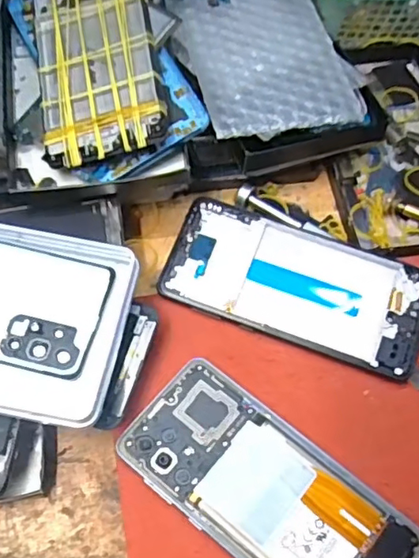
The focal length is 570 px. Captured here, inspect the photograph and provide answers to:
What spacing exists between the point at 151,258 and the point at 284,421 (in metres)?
0.135

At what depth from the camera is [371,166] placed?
1.344 ft

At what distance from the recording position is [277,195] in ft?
1.299

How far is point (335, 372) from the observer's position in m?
0.333

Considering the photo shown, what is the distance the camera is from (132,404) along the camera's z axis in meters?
0.314

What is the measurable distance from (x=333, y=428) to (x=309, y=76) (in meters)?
0.211

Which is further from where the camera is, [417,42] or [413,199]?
[417,42]

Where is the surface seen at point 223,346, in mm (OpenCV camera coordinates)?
(8, 40, 338)

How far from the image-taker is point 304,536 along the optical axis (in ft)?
0.927

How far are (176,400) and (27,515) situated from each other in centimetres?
10.0

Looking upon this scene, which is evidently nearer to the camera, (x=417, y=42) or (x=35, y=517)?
(x=35, y=517)

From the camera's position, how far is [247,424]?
31.1cm

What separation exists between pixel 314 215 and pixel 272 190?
0.107 ft

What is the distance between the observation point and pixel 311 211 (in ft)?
1.296

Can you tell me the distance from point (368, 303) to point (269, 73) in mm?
151

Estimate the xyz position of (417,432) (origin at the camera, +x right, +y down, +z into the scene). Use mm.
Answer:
(118, 87, 321)

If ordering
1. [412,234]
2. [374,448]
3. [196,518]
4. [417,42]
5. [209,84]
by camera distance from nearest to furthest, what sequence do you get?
[196,518] → [374,448] → [209,84] → [412,234] → [417,42]

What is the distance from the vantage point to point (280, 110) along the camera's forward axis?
13.67 inches

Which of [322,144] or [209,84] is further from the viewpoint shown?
[322,144]

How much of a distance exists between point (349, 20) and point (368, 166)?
10.5cm

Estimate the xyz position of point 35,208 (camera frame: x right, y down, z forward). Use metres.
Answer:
(-0.103, -0.041, 0.346)

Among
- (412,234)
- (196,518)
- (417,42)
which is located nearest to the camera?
(196,518)

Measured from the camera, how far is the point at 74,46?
0.349m
